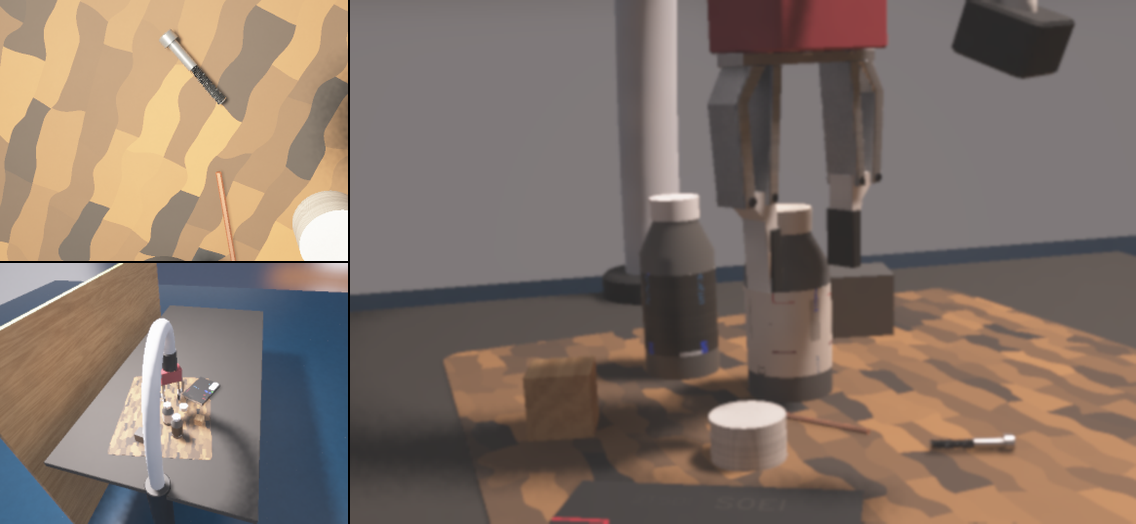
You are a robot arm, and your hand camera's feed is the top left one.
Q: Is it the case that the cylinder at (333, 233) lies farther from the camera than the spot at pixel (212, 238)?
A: No
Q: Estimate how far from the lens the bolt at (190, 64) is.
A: 171 millimeters
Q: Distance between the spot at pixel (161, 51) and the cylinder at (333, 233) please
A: 118 millimeters
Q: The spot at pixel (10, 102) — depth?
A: 194 millimeters
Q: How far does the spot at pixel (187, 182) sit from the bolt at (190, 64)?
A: 61 millimeters
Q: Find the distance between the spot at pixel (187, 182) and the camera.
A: 193 millimeters
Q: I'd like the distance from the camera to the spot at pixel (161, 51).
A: 177 millimeters
